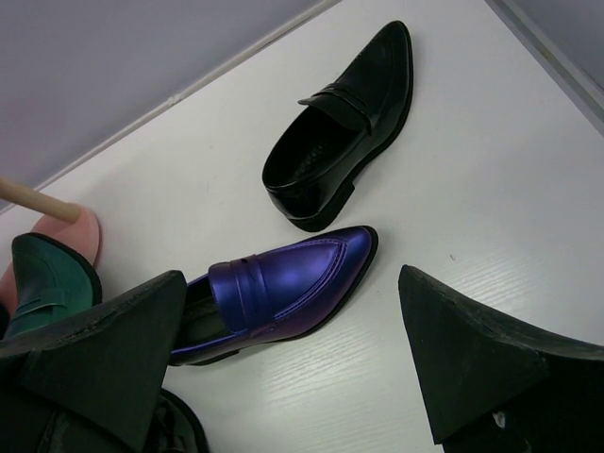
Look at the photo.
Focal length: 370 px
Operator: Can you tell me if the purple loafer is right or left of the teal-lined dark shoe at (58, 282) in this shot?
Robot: right
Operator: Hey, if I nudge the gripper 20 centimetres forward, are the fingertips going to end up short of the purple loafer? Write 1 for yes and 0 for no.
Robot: 0
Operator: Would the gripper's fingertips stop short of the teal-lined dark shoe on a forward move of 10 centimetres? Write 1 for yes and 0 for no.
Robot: 1
